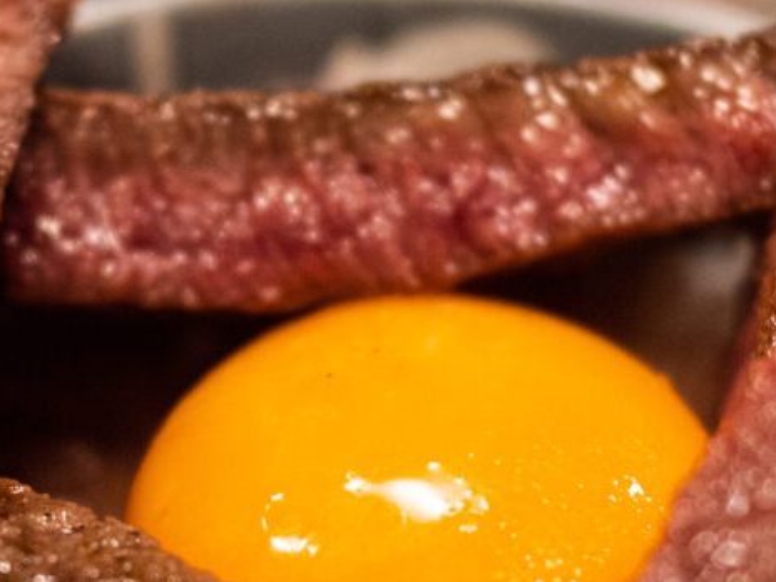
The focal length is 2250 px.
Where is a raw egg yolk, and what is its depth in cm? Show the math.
Pixel: (425, 484)
Opposite edges: (144, 459), (666, 504)
Apparent size = √((666 - 144)² + (504 - 459)²) = 524 px
Real size ≈ 3.7 cm
Depth = focal length · real size / apparent size = 2250 · 3.7 / 524 = 15.9 cm
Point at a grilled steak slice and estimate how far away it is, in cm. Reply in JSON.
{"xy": [387, 174], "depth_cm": 17.4}
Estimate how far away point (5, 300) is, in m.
0.17
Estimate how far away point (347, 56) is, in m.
0.20
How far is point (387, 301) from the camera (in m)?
0.17
